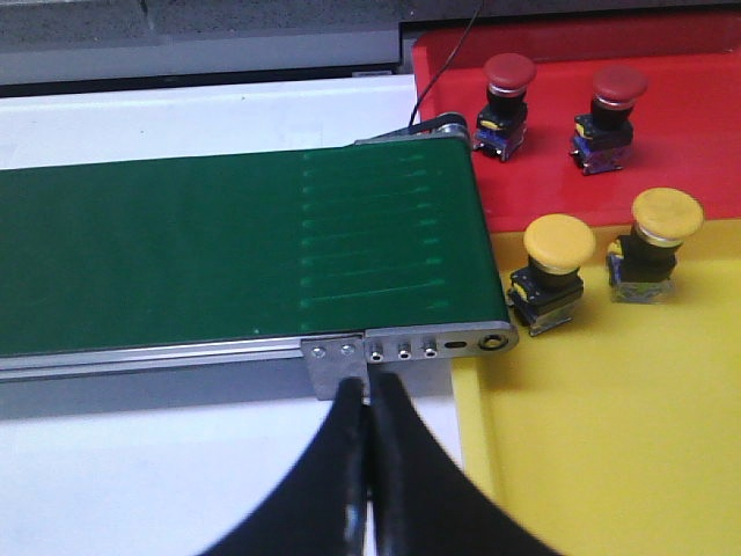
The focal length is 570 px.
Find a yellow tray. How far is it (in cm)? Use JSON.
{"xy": [600, 429], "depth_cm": 32.6}
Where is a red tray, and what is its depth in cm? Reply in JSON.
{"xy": [686, 121], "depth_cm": 48.4}
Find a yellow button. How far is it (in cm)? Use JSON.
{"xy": [559, 240], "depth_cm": 31.5}
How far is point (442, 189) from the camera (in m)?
0.357
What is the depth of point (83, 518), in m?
0.317
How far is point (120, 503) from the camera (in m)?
0.321
